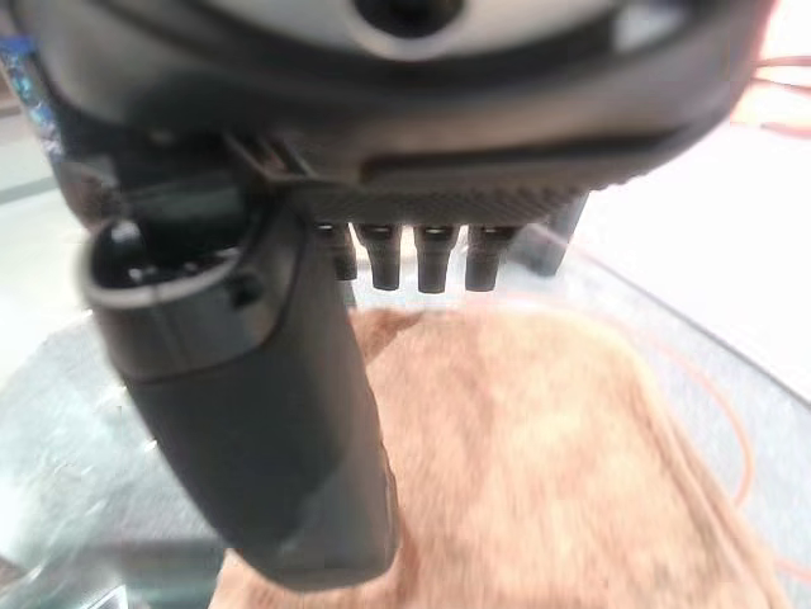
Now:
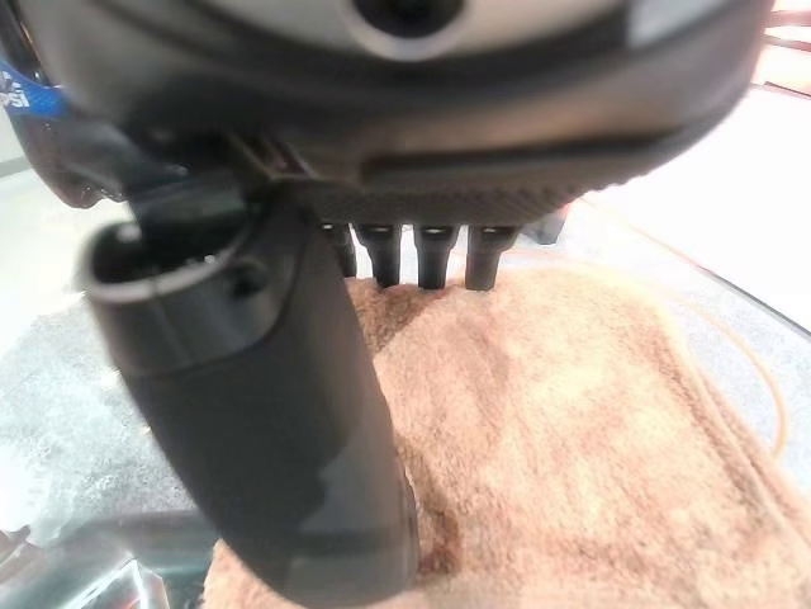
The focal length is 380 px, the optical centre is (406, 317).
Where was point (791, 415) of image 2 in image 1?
[757, 463]
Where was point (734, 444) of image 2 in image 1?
[697, 491]
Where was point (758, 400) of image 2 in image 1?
[727, 447]
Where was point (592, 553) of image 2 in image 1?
[560, 592]
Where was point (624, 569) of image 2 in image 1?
[588, 606]
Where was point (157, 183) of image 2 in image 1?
on the gripper
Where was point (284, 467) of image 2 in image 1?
on the gripper
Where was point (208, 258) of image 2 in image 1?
on the gripper
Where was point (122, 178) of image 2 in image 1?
on the gripper
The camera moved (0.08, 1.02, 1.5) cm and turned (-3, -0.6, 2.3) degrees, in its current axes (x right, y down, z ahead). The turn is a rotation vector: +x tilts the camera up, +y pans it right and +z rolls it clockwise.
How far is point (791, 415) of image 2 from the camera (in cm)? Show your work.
Same point in image 1: (757, 463)
Lens distortion: small
Corrected for the turn = (757, 463) rotated by (3, 0.6, -2.3) degrees = (763, 428)
Shift in x = 763 - 791 = -28 px
Pixels from centre = 763 - 406 = 357 px
Depth = (focal length * move right - pixels from centre * move ahead) / shift = (380 * 0.08 - 357 * 1.5) / (-28) = (30.4 - 535.5) / (-28) = -505.1 / (-28) = 18.0 cm
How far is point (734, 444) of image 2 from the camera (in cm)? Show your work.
Same point in image 1: (697, 491)
Lens distortion: small
Corrected for the turn = (697, 491) rotated by (3, 0.6, -2.3) degrees = (703, 457)
Shift in x = 703 - 734 = -31 px
Pixels from centre = 703 - 406 = 297 px
Depth = (focal length * move right - pixels from centre * move ahead) / shift = (380 * 0.08 - 297 * 1.5) / (-31) = (30.4 - 445.5) / (-31) = -415.1 / (-31) = 13.4 cm
